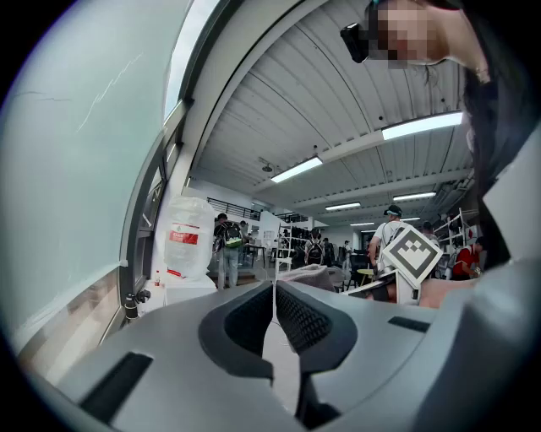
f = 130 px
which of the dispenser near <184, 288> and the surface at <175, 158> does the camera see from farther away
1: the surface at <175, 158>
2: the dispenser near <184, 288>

1

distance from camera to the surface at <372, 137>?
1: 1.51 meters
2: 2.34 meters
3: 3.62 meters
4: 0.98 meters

1

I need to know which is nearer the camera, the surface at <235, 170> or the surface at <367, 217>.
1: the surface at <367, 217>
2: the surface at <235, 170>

2

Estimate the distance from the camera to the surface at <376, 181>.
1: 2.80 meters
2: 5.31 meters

1

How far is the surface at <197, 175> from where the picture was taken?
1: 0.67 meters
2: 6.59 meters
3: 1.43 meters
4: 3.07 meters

4

